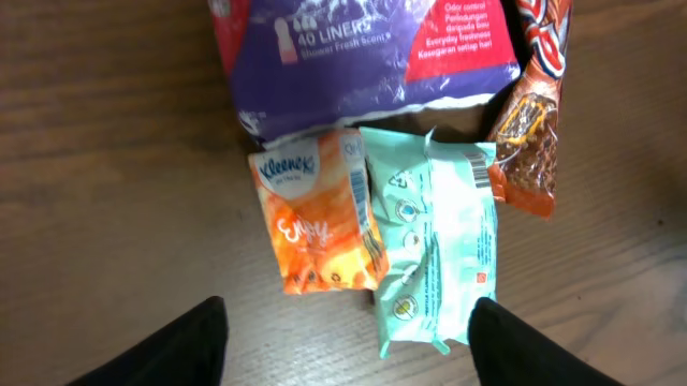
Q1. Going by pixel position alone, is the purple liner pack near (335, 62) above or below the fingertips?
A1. above

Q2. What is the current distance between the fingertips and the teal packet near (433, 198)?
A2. about 9.7 centimetres

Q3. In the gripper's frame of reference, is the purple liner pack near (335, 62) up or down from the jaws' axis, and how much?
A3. 5.8 centimetres up

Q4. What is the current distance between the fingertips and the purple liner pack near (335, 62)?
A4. about 9.8 centimetres

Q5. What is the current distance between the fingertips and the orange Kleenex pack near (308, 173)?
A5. about 7.5 centimetres

